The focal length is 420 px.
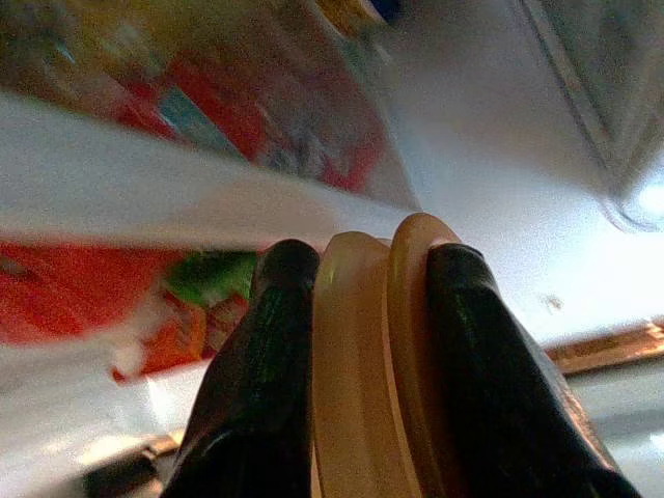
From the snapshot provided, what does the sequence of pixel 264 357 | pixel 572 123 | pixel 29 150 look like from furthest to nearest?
pixel 572 123
pixel 29 150
pixel 264 357

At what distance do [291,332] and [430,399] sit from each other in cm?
2.4

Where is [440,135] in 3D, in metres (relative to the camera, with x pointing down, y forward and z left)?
(-0.105, 0.390, -0.096)

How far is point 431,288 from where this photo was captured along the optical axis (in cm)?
7.8

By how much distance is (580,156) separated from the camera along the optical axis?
13.45 inches

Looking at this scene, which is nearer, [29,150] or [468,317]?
[468,317]

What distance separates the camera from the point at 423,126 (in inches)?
15.56

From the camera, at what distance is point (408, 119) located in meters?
0.401

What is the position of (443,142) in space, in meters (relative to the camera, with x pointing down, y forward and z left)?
(-0.098, 0.389, -0.099)

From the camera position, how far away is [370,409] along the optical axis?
0.067 meters

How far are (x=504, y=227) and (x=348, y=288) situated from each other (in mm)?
330

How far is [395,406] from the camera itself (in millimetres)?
66

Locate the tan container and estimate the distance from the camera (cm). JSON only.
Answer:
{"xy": [368, 363], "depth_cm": 7.1}

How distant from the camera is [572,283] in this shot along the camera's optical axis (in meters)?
0.360

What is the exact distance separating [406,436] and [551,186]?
0.349 metres

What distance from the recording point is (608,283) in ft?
1.143

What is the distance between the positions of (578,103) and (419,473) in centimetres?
36.1
